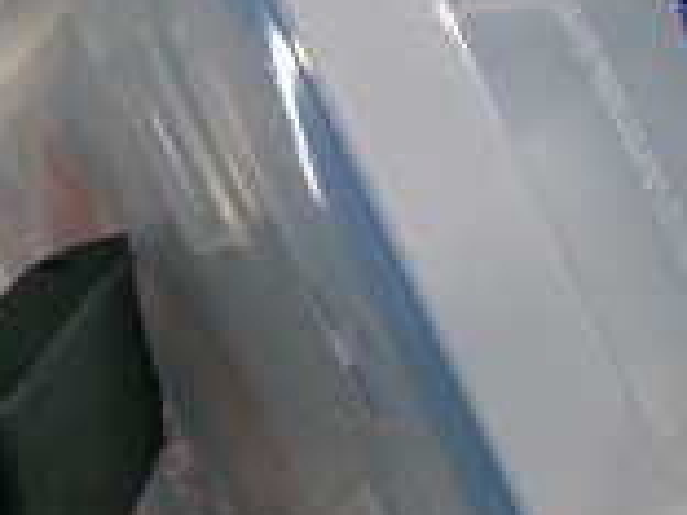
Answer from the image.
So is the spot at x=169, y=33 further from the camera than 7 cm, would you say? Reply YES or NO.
YES

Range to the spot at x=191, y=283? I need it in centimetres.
8.5 cm

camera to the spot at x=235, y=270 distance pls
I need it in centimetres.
8.8 cm

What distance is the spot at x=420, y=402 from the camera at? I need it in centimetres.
8.1 cm

